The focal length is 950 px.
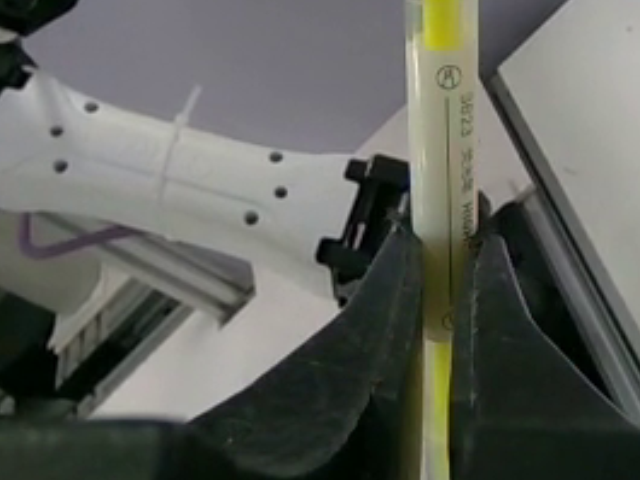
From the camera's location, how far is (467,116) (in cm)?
13.2

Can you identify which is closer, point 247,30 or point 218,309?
point 247,30

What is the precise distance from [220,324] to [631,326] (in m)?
0.44

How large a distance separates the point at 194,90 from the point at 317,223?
0.32 m

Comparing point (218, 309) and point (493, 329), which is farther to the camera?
point (218, 309)

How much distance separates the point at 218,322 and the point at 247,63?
24.0 centimetres

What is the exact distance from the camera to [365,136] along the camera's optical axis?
2.647ft

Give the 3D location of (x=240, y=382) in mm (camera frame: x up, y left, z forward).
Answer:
(-112, 61, 794)

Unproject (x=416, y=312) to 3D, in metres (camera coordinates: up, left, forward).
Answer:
(-0.008, -0.011, 0.112)

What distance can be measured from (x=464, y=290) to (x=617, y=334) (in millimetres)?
427

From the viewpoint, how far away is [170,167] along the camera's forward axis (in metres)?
0.49

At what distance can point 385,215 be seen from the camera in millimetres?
477

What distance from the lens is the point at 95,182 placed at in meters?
0.50

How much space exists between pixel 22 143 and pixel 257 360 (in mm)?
340

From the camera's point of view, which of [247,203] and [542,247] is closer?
[247,203]

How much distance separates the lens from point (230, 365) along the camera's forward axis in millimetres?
820

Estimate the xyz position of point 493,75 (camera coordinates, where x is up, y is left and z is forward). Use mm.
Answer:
(130, -137, 736)

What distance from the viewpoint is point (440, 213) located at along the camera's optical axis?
0.454 ft

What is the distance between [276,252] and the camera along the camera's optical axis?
48.9cm

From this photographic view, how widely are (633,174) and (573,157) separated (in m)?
0.06

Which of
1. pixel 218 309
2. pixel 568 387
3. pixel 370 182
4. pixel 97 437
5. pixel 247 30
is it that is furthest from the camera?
pixel 218 309

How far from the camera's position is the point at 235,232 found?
492 mm

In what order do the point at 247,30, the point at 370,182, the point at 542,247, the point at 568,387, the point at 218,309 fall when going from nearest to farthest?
1. the point at 568,387
2. the point at 370,182
3. the point at 542,247
4. the point at 247,30
5. the point at 218,309
